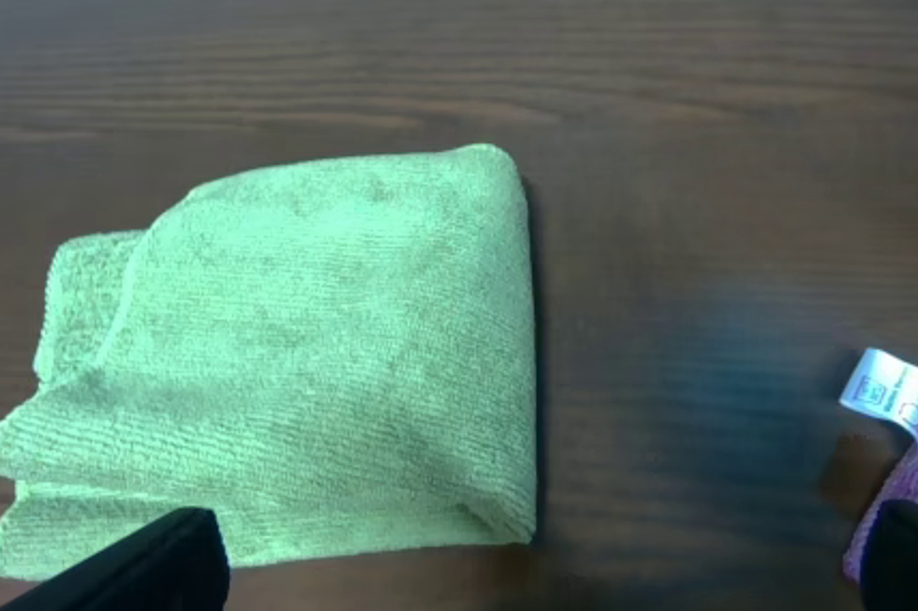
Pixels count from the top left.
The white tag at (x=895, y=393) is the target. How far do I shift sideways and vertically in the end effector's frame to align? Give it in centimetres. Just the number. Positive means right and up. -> 9.7, -3.3
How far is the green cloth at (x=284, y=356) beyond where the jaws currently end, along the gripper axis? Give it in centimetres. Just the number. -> 9.4
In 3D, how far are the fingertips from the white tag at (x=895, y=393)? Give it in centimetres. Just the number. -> 13.1
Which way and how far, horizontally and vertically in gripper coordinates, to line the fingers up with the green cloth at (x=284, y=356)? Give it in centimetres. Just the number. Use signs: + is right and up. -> -6.8, -2.9
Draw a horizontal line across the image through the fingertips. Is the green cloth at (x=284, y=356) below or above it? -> above
